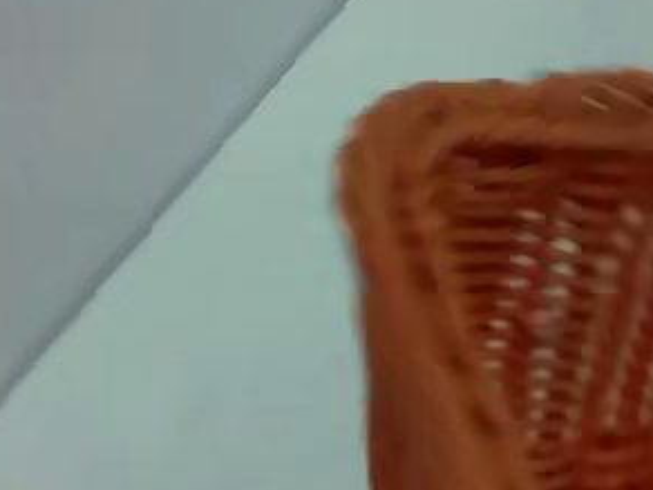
* **point column 249, row 5 range from camera:** 45 centimetres
* **lens-to-point column 95, row 450 distance:** 42 centimetres
* **point column 99, row 280 range from camera:** 45 centimetres
* **distance between point column 278, row 347 and point column 99, row 280:** 8 centimetres
* **point column 34, row 406 depth from viewpoint:** 44 centimetres
